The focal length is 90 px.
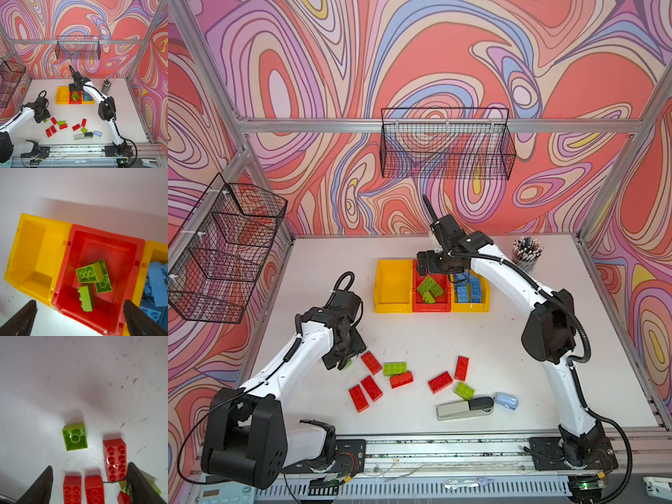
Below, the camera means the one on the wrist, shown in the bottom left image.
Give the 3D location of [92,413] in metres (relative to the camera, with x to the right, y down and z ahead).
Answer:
(0.014, -0.009, 0.148)

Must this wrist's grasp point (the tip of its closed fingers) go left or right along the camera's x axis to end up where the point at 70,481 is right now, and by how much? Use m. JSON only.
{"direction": "left", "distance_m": 0.022}

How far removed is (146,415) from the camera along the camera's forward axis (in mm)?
151

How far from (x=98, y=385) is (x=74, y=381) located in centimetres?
3.5

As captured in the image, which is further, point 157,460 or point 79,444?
point 157,460

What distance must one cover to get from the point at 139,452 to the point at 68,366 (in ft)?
0.58

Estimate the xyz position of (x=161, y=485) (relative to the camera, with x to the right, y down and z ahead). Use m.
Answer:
(0.152, 0.120, 0.189)

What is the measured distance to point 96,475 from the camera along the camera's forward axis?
0.18m

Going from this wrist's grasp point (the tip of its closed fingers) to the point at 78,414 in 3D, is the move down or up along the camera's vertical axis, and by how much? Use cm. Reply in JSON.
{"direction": "up", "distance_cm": 5.7}

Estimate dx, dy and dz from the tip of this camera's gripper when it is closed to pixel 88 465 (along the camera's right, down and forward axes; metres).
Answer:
(0.012, 0.028, 0.079)

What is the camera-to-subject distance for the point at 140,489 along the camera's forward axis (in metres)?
0.08

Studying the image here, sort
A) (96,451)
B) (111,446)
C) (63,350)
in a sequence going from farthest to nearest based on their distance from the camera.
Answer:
1. (96,451)
2. (111,446)
3. (63,350)

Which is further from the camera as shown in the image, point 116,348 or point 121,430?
point 121,430

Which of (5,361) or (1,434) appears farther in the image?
(1,434)

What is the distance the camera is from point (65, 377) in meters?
0.13

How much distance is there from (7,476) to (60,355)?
0.22 meters

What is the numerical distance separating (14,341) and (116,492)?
0.29 metres

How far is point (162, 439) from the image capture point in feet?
0.53

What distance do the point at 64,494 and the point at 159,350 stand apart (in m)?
0.25

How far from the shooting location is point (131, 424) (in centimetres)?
15.4

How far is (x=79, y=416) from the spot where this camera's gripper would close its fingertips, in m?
0.08

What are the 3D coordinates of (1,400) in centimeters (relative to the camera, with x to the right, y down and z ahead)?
(-12.5, -2.8, 13.9)

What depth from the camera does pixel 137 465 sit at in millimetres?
176

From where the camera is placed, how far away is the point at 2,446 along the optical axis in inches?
6.28

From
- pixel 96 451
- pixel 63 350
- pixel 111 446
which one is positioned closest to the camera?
pixel 63 350

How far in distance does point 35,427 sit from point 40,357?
0.10 metres

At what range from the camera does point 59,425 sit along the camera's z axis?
0.499 ft
